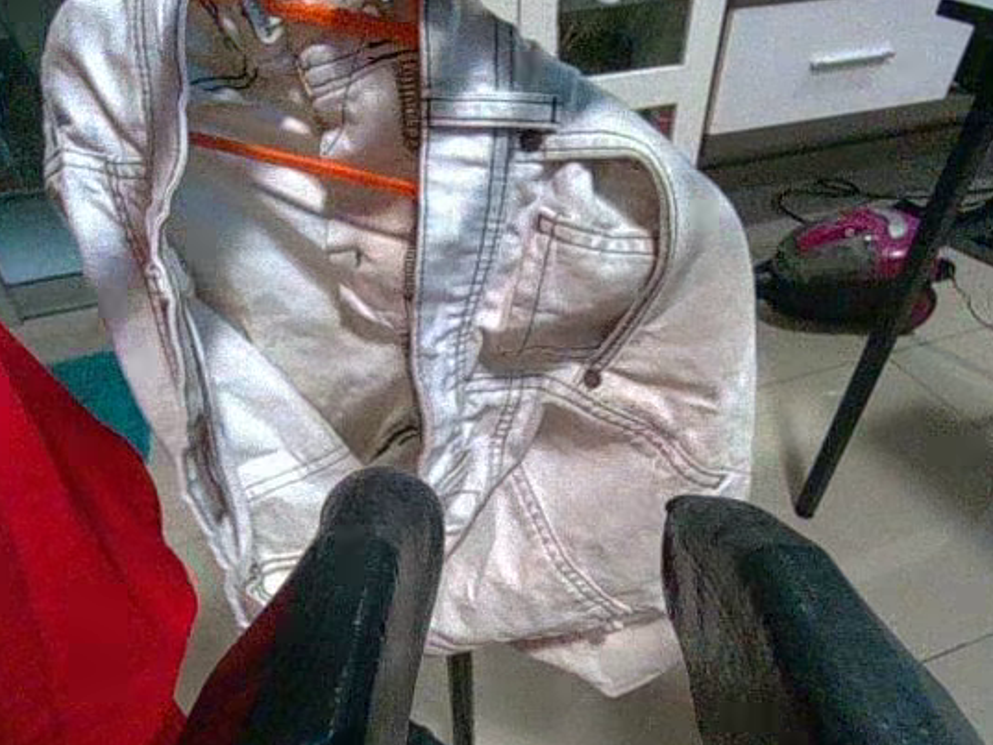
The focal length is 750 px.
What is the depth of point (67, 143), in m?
0.334
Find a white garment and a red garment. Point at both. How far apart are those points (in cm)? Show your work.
White garment: at (526, 333), depth ≈ 32.8 cm
Red garment: at (45, 601), depth ≈ 35.6 cm
Gap in the image plane ≈ 26.2 cm
Depth gap = 35.6 − 32.8 = 2.8 cm
Distance = √(gap in the image plane² + depth gap²) = √(26.2² + 2.8²) = 26.3 cm
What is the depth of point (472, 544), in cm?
39.7
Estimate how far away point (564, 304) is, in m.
0.314
